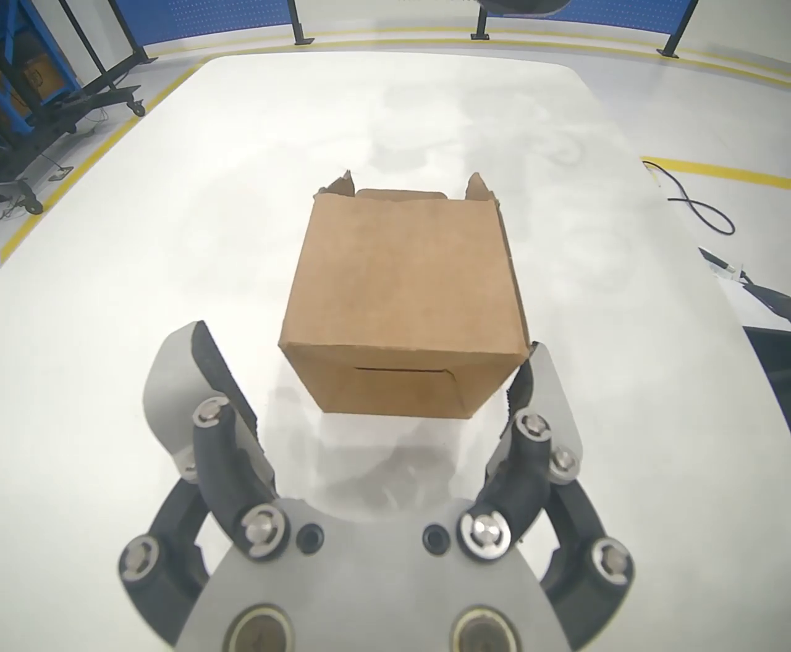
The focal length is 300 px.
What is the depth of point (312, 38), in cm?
230.0
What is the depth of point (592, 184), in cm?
27.1
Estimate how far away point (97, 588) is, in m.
0.122
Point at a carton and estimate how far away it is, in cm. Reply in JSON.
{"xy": [403, 289], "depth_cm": 11.2}
